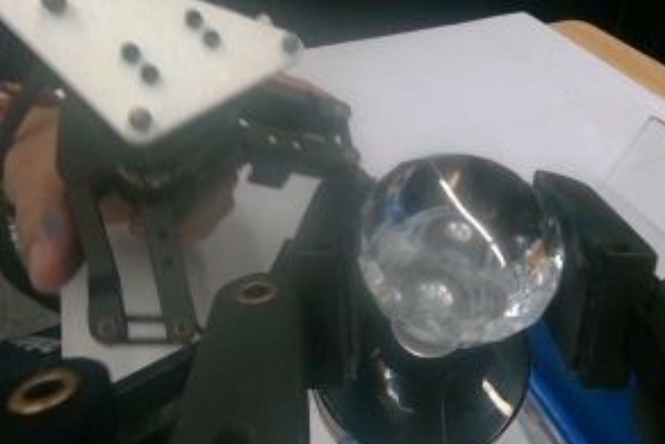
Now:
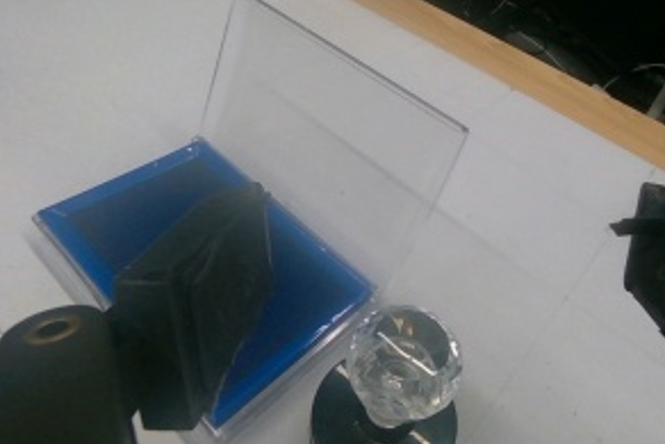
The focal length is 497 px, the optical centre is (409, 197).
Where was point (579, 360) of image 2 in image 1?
out of view
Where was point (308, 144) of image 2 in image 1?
out of view
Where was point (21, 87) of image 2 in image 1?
[406, 155]
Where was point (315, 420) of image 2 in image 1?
out of view
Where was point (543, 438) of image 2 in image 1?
out of view
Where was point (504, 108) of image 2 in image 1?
out of view
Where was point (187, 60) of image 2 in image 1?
[528, 147]
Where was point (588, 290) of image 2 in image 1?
out of view
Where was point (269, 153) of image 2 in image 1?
hidden
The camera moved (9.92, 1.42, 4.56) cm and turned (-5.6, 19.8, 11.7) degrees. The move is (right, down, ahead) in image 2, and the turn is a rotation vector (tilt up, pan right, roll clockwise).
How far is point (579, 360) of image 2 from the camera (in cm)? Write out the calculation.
In image 1: out of view, so can't triangulate
Depth by eye ≈ 23.1 cm
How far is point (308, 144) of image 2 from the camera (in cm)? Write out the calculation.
In image 1: out of view, so can't triangulate
Depth by eye ≈ 23.7 cm
